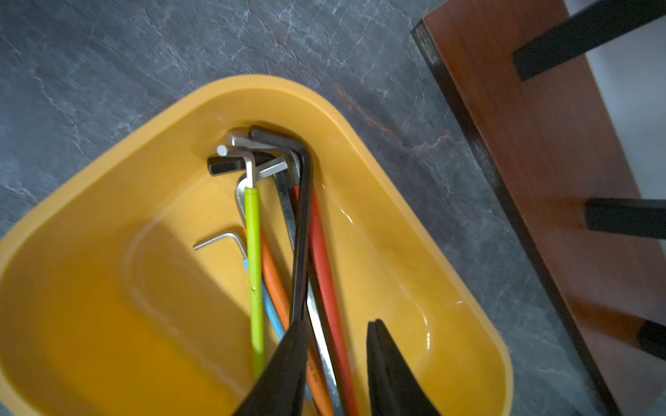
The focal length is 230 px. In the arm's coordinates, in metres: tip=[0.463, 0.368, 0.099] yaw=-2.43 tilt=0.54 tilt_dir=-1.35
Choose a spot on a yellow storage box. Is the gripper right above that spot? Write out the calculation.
Yellow storage box: at (90, 288)
Going straight down, the gripper lands at: (307, 286)
Offset right in the picture ≈ -0.111 m
Offset up in the picture ≈ 0.011 m
Picture right, in the arm's axes = (cos(yaw), sin(yaw)) = (cos(-2.43), sin(-2.43)) = (-0.757, -0.653)
Picture up, in the arm's axes = (-sin(yaw), cos(yaw)) = (0.653, -0.757)
Move = offset right × picture right + offset up × picture up = -0.111 × (-0.757, -0.653) + 0.011 × (0.653, -0.757) = (0.091, 0.064) m
Goal = tip + move = (0.463, 0.368) + (0.091, 0.064) = (0.554, 0.432) m
Length of the move = √(0.091² + 0.064²) = 0.111 m
Lined up (within 0.02 m)? 0.111 ≥ 0.02, so no
